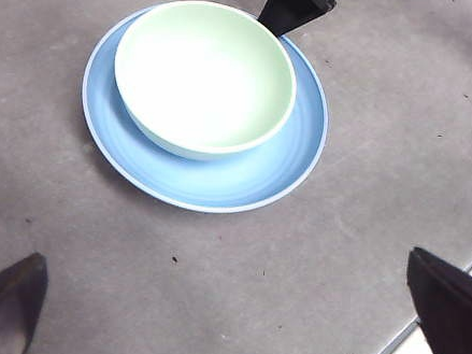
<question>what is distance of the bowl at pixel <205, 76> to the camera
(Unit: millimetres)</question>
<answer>462</answer>
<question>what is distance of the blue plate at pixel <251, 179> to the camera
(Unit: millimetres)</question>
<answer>432</answer>
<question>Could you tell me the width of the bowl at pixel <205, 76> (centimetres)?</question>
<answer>15.3</answer>
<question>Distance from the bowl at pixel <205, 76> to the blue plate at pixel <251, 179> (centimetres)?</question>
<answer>10.8</answer>
